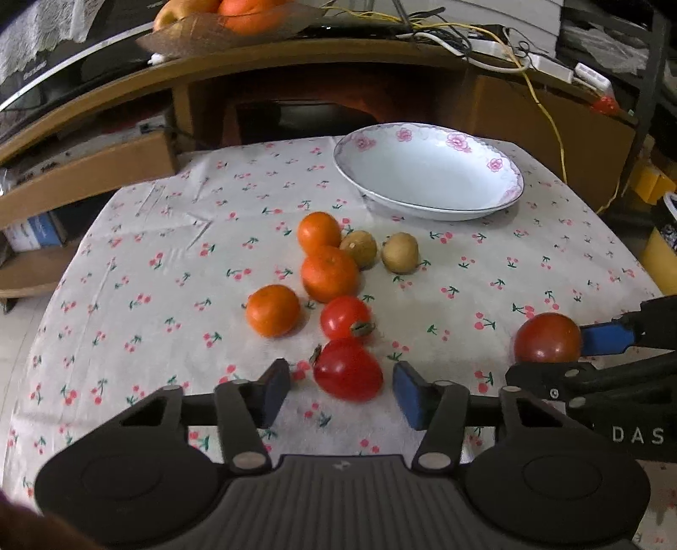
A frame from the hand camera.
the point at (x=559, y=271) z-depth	0.217 m
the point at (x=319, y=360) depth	0.152 m
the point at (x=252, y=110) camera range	0.387 m
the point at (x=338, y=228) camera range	0.219 m
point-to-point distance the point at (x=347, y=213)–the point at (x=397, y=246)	0.076 m
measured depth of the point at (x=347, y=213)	0.265 m
